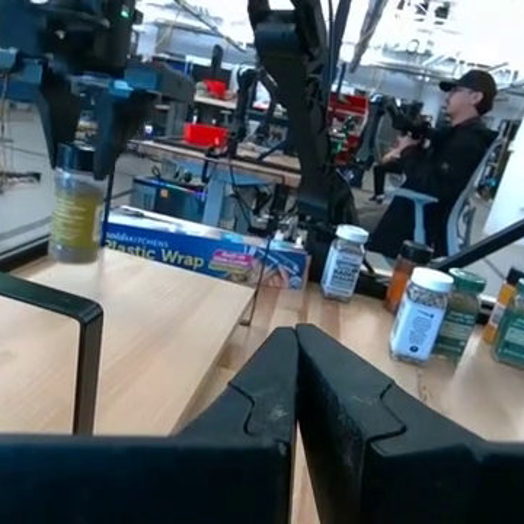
1. Judging by the image, how wide do you think the white-lidded jar located at (x=419, y=318) is? A rough figure will do. Write numbers in words.
Five centimetres.
2. What is the maximum extent of the white-lidded jar located at (x=419, y=318)? A rough figure will do. Write numbers in words.
Eleven centimetres.
3. How far is the green-lidded jar located at (x=465, y=303) located from the white-lidded jar located at (x=419, y=318)? A rough figure will do. Write numbers in words.
Seven centimetres.
4. depth from camera for the white-lidded jar located at (x=419, y=318)
A rough figure will do. Write numbers in words.
Fifty-three centimetres.
